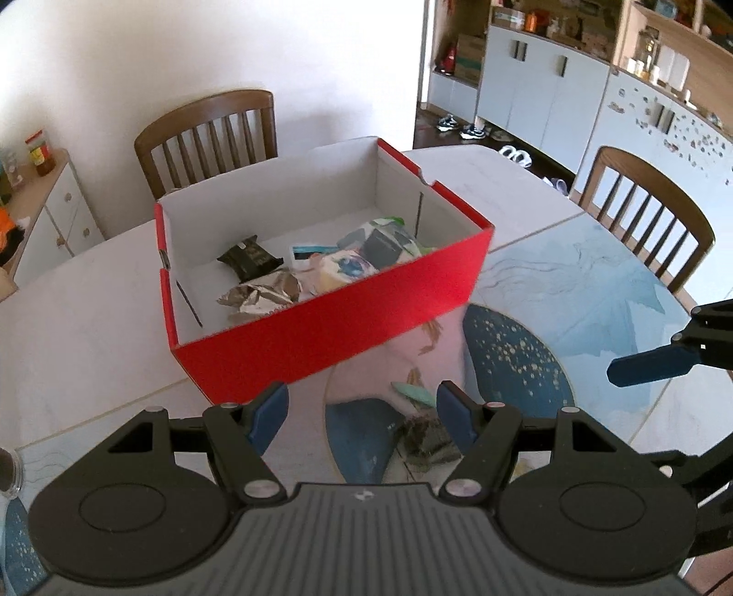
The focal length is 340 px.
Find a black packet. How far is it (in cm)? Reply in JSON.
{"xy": [250, 259], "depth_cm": 36.5}
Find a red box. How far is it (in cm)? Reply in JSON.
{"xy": [330, 321], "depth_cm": 25.9}
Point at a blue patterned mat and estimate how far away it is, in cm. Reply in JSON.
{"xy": [573, 294], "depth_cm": 38.3}
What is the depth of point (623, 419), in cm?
27.1
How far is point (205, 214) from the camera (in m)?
0.358
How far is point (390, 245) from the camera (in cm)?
34.5
